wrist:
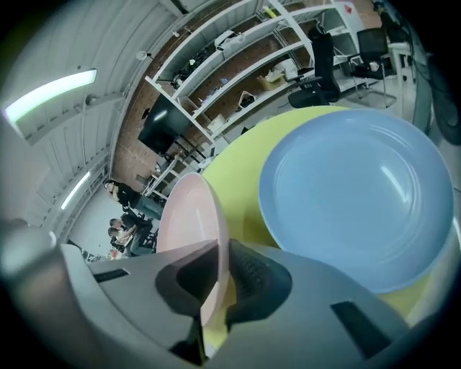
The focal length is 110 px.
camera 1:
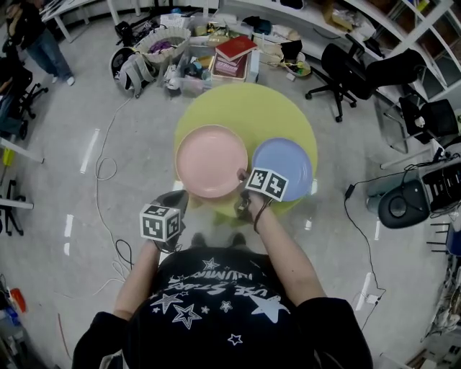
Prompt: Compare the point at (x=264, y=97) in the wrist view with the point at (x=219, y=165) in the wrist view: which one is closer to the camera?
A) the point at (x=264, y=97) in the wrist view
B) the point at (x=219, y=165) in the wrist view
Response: B

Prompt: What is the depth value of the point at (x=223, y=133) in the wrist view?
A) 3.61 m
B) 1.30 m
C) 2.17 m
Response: C

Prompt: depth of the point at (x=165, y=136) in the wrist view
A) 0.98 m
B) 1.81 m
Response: B

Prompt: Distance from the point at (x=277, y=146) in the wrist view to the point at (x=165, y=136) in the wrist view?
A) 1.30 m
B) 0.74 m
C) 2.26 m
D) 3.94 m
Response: C

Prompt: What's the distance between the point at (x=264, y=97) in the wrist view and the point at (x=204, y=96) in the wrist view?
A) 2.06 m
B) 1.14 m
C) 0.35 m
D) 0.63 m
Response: B

